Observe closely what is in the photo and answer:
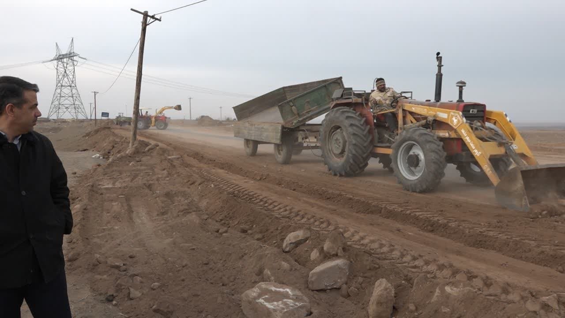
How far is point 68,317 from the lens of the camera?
233 cm

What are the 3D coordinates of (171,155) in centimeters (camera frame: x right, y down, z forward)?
(-339, -11, 1252)

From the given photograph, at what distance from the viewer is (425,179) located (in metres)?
6.85

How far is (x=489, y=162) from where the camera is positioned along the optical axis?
626 cm

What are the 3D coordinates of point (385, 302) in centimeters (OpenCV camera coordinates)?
(78, 109, 311)

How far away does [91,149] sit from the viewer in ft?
61.8

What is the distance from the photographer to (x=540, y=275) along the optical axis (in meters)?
3.72

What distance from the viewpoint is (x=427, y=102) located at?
7.84 meters

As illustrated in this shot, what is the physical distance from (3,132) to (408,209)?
5.12 meters

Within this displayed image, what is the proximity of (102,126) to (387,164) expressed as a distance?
86.9ft

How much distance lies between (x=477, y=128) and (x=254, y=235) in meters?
4.51

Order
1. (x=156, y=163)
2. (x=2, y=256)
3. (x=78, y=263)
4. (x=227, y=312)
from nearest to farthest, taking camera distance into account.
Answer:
(x=2, y=256), (x=227, y=312), (x=78, y=263), (x=156, y=163)

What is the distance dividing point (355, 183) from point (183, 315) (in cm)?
543

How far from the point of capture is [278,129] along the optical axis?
10.7 metres

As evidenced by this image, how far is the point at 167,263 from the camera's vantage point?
171 inches

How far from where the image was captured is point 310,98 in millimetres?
11047

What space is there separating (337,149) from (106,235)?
540 centimetres

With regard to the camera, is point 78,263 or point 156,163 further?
point 156,163

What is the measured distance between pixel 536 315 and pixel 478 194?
4490mm

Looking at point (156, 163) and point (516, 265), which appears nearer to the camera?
point (516, 265)

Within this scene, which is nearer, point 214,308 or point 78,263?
point 214,308

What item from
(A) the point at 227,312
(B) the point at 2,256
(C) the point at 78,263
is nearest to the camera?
(B) the point at 2,256

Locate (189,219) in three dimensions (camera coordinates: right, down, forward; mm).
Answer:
(-1307, 854, 5766)
